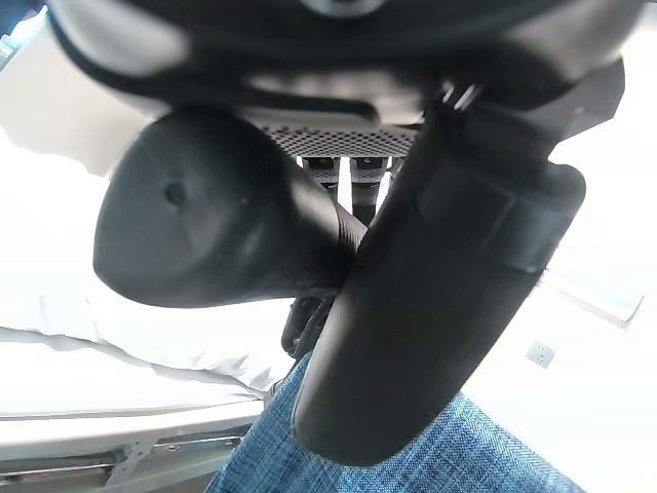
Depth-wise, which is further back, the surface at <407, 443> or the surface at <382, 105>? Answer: the surface at <407, 443>
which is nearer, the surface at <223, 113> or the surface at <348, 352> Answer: the surface at <223, 113>
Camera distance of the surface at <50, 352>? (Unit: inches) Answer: 11.2 inches
